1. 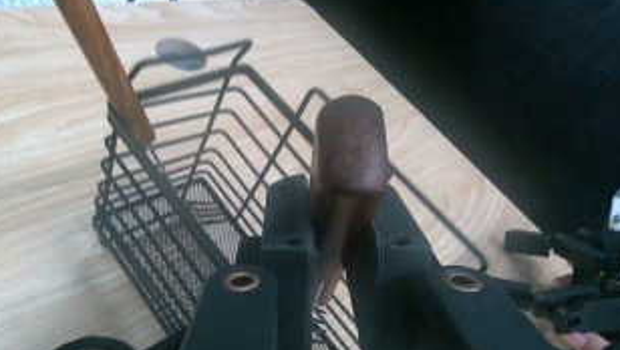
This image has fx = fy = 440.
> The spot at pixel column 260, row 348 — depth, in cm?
5.6
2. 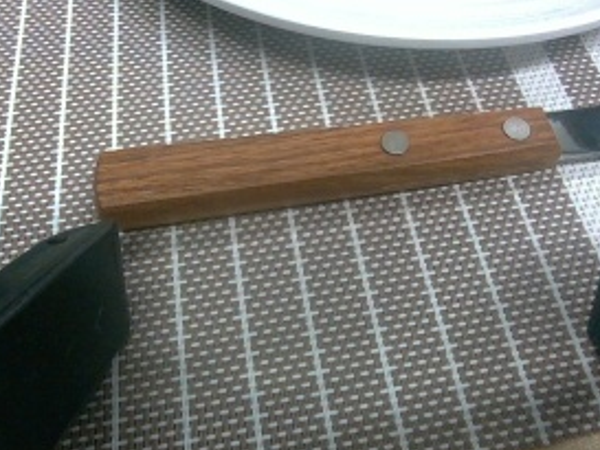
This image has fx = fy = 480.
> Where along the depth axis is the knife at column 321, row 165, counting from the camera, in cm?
9.9
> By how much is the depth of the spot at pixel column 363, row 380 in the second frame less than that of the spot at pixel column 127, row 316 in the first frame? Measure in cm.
15.6
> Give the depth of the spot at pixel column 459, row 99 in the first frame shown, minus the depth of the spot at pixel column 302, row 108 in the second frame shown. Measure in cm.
124.6
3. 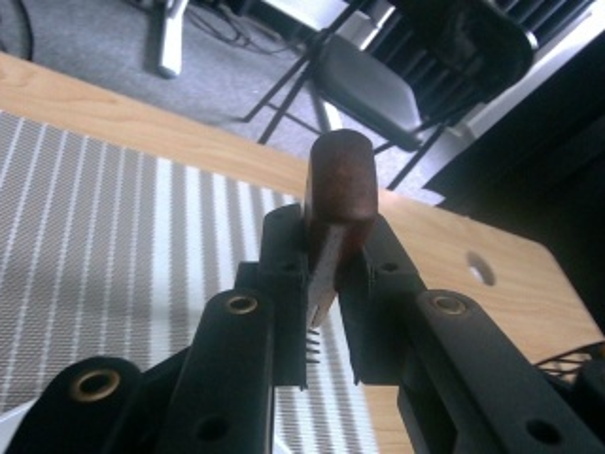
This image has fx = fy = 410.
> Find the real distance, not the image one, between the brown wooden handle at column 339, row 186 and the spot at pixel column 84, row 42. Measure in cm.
148.3
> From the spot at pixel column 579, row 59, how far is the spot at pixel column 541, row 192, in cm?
45.3
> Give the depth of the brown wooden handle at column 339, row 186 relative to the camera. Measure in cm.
7.8
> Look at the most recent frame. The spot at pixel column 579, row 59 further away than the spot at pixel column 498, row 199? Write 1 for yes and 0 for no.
0
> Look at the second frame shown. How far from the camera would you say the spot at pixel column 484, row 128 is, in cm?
10.2
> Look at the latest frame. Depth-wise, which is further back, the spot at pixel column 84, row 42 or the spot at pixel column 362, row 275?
spot at pixel column 84, row 42
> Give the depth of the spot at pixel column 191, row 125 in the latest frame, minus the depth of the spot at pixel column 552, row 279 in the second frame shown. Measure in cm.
25.4
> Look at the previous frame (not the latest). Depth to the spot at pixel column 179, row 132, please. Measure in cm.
11.6
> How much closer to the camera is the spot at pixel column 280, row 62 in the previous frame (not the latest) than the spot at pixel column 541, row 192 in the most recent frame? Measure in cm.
142.6
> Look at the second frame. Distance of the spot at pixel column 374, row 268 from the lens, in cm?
10.0
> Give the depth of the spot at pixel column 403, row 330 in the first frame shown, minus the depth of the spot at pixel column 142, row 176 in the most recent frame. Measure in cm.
-20.7
